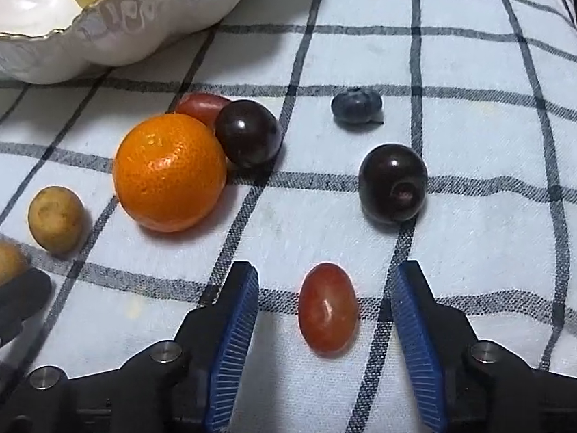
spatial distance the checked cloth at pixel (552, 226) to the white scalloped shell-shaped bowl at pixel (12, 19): 0.371 m
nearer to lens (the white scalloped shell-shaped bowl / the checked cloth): The checked cloth
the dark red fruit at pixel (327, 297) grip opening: 0.019 m
